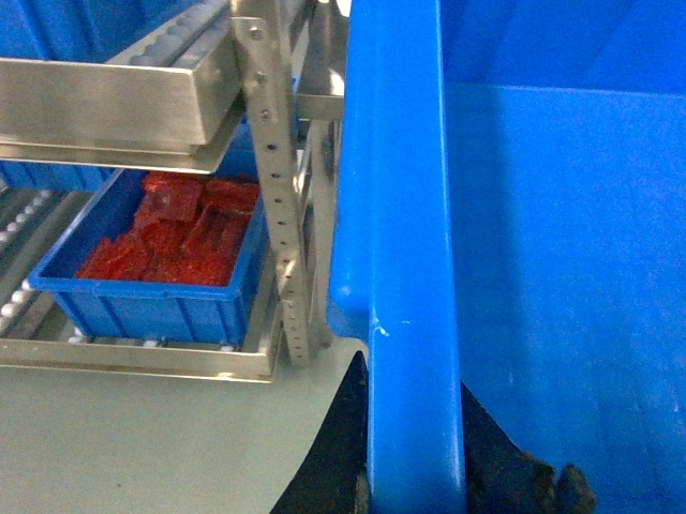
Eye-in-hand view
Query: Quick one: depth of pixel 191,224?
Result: 0.961 m
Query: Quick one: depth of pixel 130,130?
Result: 0.414 m
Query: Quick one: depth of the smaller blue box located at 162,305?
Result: 0.791 m
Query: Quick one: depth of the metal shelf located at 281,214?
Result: 0.681 m
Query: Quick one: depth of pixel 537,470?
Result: 0.061 m
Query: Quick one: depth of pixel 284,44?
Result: 0.456 m
